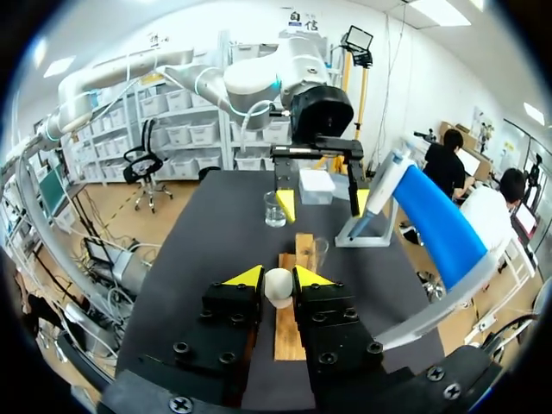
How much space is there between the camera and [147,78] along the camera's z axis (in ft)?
4.411

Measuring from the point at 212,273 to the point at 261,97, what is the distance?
0.392m

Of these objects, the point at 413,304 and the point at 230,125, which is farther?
the point at 230,125

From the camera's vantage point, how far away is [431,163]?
3.803ft

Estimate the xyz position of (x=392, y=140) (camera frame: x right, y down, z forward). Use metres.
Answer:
(1.697, -0.917, 2.234)

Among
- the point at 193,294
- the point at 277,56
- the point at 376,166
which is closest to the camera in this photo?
the point at 277,56

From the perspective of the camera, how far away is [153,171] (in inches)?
60.54

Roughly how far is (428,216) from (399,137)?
9.067ft

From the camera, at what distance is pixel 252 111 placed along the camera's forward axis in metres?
0.317

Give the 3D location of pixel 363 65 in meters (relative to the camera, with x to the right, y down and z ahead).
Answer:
(0.893, -1.447, 1.375)

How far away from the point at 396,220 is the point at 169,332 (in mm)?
2145

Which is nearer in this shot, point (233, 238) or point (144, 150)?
point (233, 238)

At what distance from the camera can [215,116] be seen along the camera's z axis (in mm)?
1948

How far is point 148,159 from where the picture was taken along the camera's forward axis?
144.4 cm

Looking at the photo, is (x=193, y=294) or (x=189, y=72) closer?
(x=193, y=294)

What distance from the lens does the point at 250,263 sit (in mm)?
404

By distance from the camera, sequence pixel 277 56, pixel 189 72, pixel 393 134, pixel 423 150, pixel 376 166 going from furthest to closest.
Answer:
1. pixel 376 166
2. pixel 393 134
3. pixel 423 150
4. pixel 189 72
5. pixel 277 56

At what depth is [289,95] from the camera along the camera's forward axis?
259 millimetres

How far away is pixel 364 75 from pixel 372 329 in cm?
210.4

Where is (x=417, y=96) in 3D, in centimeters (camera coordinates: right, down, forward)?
(206.7, -158.1, 179.6)

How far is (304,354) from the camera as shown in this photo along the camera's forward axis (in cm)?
22.5

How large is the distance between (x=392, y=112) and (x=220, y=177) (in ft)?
8.263

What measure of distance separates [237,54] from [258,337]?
199.2cm
